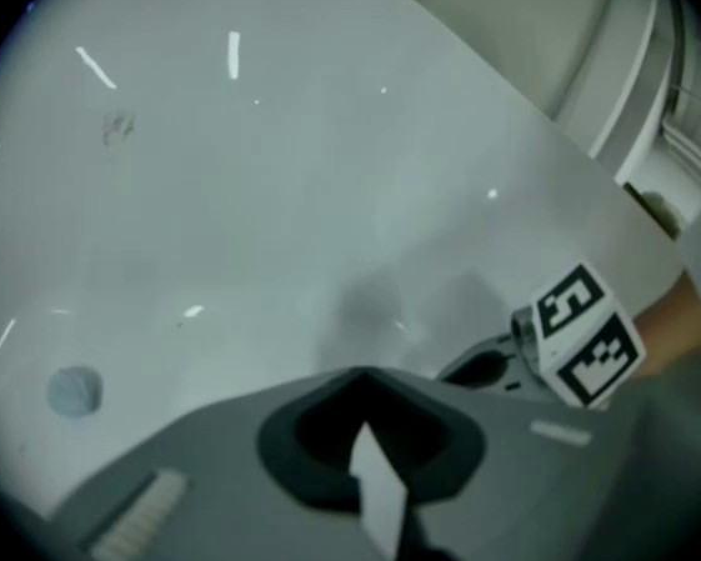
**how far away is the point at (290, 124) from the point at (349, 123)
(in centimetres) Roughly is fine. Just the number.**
7

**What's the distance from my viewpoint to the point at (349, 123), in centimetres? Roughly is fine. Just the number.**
19

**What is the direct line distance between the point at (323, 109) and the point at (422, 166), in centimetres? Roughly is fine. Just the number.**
16

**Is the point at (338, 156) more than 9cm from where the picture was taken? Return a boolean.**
True

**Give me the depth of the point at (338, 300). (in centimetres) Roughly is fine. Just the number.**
31

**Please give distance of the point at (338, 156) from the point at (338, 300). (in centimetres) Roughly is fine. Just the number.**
21

